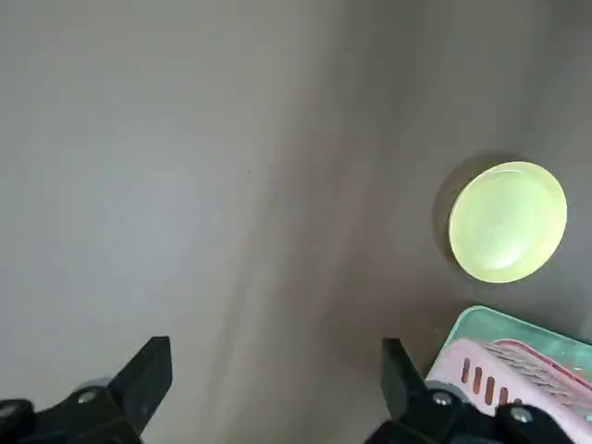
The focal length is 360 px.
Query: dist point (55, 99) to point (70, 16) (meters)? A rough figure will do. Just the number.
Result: 0.10
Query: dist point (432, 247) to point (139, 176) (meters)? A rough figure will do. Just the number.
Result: 0.43
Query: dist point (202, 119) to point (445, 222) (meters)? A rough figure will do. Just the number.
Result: 0.38
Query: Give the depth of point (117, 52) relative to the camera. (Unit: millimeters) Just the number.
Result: 443
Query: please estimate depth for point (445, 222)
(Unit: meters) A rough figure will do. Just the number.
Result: 0.54
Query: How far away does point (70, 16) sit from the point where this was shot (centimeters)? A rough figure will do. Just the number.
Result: 43
